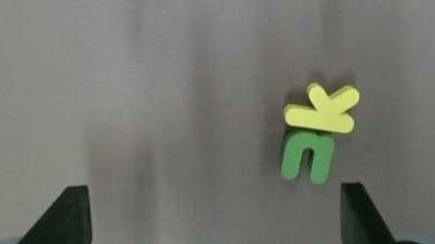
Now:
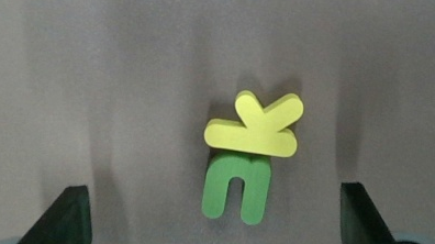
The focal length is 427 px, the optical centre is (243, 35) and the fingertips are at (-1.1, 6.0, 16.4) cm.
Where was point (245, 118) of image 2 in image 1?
[316, 103]
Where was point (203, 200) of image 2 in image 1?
[282, 166]
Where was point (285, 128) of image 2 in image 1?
[345, 111]
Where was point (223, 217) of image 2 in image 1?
[297, 178]
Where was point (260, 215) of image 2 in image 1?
[325, 177]
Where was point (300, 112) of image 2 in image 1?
[357, 99]
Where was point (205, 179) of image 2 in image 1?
[284, 149]
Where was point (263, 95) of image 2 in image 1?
[327, 85]
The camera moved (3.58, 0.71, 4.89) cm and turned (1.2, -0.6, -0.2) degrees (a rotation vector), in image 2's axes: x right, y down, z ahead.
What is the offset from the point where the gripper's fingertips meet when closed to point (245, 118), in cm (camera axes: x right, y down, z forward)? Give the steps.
Same point in image 1: (316, 103)
Lens distortion: small
With the camera's turn undone = (316, 103) rotated by (-1.2, 0.6, 0.2) degrees = (321, 113)
Parallax in x = 321 - 245 = 76 px
Pixels from centre = 321 - 243 = 78 px
Depth = (focal length · move right - pixels from centre · move ahead) / parallax = (427 · 3.58 - 78 · 4.89) / 76 = (1528.66 - 381.42) / 76 = 1147.24 / 76 = 15.1 cm
Right of the camera = (x - centre x) · depth / focal length = (245 - 243) · 15.1 / 427 = 0.1 cm
Down from the camera = (y - centre y) · depth / focal length = (118 - 35) · 15.1 / 427 = 2.9 cm
Offset = (right, down, depth) - fingertips = (0.1, 2.9, 15.1) - (-1.1, 6.0, 16.4) = (1.2, -3.1, -1.3) cm
Between the fingers? no
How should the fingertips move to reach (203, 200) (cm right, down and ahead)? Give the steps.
Same point in image 1: (282, 166)
Lens distortion: small
With the camera's turn undone = (282, 166) rotated by (-1.2, 0.6, 0.2) degrees = (286, 176)
Parallax in x = 286 - 203 = 83 px
Pixels from centre = 286 - 243 = 43 px
Depth = (focal length · move right - pixels from centre · move ahead) / parallax = (427 · 3.58 - 43 · 4.89) / 83 = (1528.66 - 210.27) / 83 = 1318.39 / 83 = 15.9 cm
Right of the camera = (x - centre x) · depth / focal length = (203 - 243) · 15.9 / 427 = -1.5 cm
Down from the camera = (y - centre y) · depth / focal length = (200 - 35) · 15.9 / 427 = 6.1 cm
Offset = (right, down, depth) - fingertips = (-1.5, 6.1, 15.9) - (-1.1, 6.0, 16.4) = (-0.4, 0.1, -0.5) cm
Between the fingers? yes
